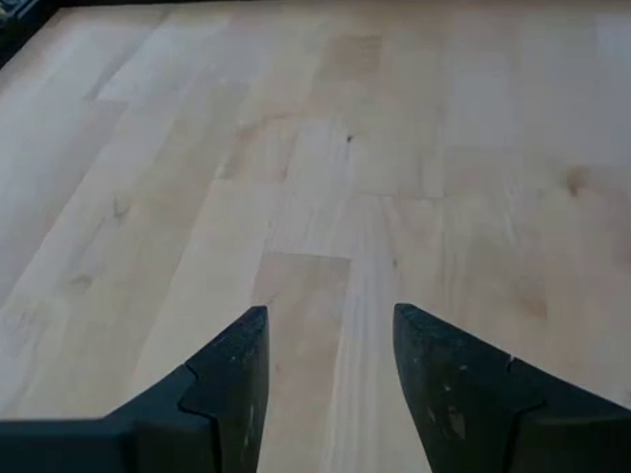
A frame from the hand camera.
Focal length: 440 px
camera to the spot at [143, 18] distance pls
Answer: It's 42.5 centimetres away.
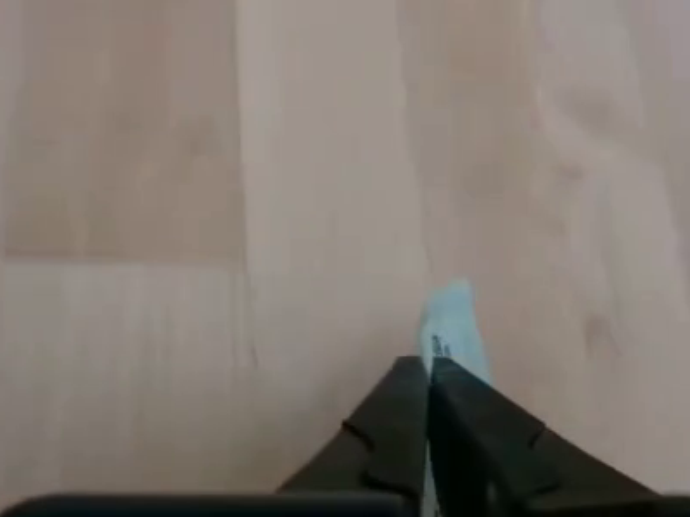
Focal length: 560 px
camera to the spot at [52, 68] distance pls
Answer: It's 12.6 centimetres away.
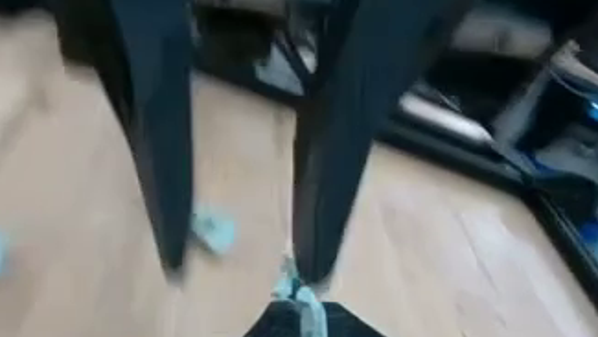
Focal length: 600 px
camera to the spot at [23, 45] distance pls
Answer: It's 46.2 centimetres away.
